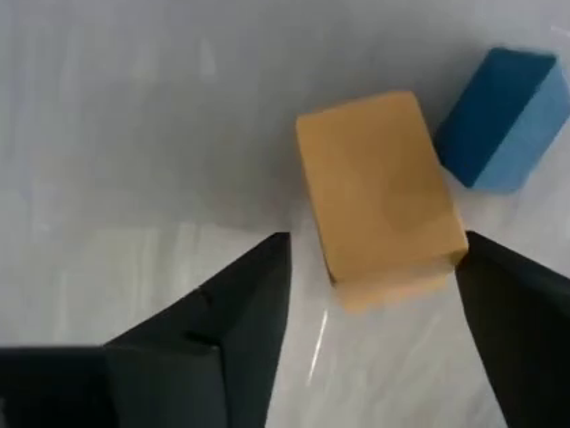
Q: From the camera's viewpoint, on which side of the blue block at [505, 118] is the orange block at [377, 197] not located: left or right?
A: right
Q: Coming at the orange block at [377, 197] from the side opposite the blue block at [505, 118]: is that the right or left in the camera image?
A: left
